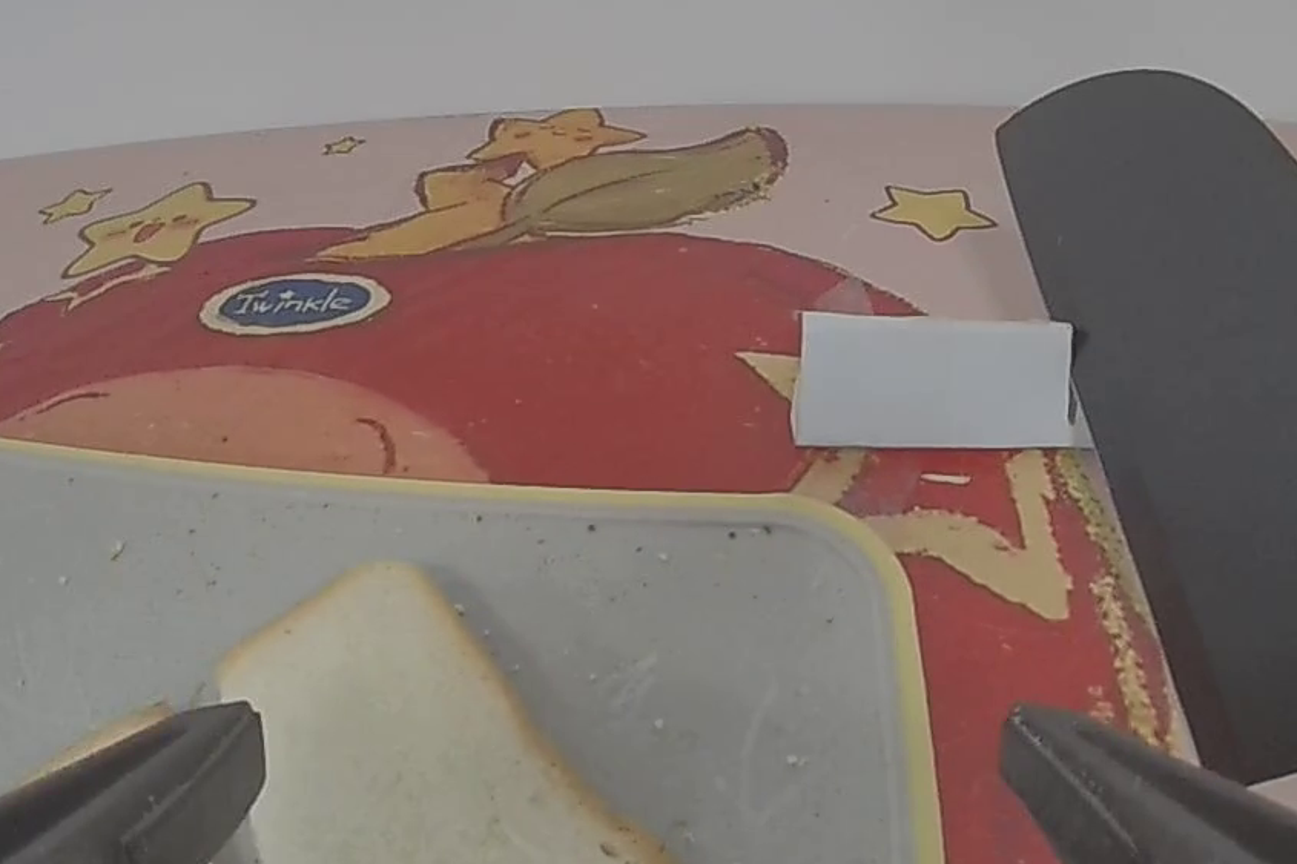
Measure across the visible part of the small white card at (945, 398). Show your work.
True size ≈ 2.8 cm
Edges: (942, 448), (952, 320)
Size in pixels = √((952 − 942)² + (448 − 320)²) = 128 px
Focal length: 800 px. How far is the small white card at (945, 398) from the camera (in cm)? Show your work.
Distance = focal length × true size ÷ size in pixels = 800 × 2.8 ÷ 128 = 17.5 cm
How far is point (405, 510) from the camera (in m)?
0.17
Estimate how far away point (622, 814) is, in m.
0.11
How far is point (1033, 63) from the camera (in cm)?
34.4
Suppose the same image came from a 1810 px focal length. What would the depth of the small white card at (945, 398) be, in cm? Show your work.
Distance = focal length × true size ÷ size in pixels = 1810 × 2.8 ÷ 128 = 39.6 cm
